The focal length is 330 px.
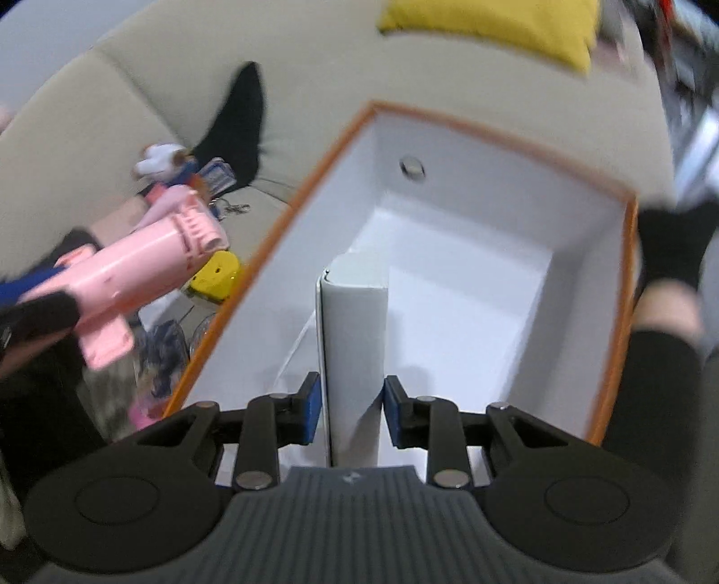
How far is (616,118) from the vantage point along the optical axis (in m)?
0.404

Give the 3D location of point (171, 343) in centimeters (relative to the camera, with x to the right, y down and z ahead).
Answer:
(-19.5, 3.7, 33.9)

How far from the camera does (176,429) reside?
75 millimetres

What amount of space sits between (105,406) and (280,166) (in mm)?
404

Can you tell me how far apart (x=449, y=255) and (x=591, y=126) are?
0.384 m

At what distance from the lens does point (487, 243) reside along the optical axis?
0.323 meters

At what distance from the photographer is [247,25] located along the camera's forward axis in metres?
0.443

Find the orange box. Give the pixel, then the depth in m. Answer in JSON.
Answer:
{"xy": [450, 252], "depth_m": 0.329}

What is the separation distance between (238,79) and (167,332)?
435 mm

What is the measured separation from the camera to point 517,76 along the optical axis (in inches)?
17.73

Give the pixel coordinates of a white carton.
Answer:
(355, 342)

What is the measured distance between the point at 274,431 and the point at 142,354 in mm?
324

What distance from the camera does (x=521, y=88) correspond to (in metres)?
0.435

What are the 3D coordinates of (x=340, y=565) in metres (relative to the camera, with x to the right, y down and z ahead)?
(-0.001, 0.036, 0.038)

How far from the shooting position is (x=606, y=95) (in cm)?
42.7

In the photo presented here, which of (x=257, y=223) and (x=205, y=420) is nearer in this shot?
(x=205, y=420)

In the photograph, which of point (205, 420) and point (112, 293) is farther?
point (112, 293)

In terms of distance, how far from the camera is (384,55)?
1.754 feet

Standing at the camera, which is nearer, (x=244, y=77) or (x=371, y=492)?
(x=371, y=492)
